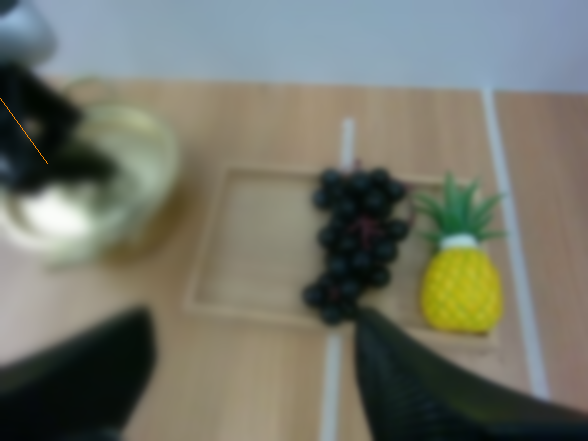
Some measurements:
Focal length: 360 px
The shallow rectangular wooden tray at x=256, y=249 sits 0.351 metres from the camera.
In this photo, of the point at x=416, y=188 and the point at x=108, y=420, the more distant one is the point at x=416, y=188.
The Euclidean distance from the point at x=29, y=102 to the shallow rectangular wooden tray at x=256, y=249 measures 0.223 metres.
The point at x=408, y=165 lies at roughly 0.395 metres from the camera.
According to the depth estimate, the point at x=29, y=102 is 0.289 metres from the camera.
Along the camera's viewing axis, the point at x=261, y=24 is 0.401 metres out.
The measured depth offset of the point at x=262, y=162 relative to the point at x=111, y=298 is 0.065 metres.
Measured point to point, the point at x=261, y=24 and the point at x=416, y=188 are 0.247 metres apart.
